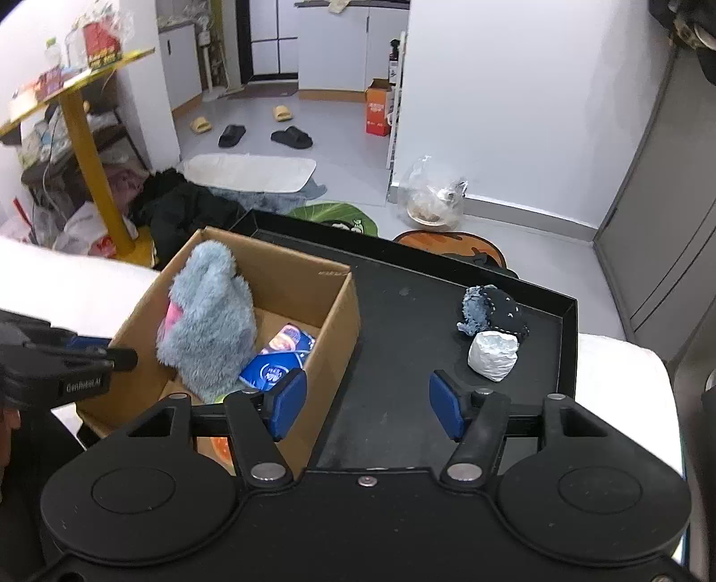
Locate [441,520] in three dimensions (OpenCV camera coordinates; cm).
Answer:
(1.2, 3.7, 4.5)

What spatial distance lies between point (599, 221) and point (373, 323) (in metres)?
1.318

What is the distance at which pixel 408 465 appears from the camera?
0.252 m

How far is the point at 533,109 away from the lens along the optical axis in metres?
0.890

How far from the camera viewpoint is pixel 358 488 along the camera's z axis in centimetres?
5.4

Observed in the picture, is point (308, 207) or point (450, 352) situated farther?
point (308, 207)

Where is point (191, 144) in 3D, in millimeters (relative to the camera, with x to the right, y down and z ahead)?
(-1032, -886, 1614)

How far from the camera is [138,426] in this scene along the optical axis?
0.067 m

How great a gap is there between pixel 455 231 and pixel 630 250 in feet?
2.294

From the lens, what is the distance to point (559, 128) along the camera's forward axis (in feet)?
2.993

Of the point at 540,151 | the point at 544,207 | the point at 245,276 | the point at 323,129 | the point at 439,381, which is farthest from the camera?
the point at 323,129

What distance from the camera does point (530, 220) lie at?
120.6 centimetres

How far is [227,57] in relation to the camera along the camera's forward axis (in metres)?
2.177

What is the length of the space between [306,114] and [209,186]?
91.0 centimetres

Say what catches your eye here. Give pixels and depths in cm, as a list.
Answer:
- blue tissue pack (273, 367): 26.8 cm
- black tray (403, 323): 34.2 cm
- denim pouch (492, 314): 30.1 cm
- grey-blue plush (210, 323): 23.3 cm
- white wad (495, 356): 27.4 cm
- cardboard box (331, 323): 22.6 cm

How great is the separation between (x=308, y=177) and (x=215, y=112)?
1320mm

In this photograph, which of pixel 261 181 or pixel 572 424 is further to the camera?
pixel 261 181

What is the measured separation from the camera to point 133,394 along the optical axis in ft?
0.751
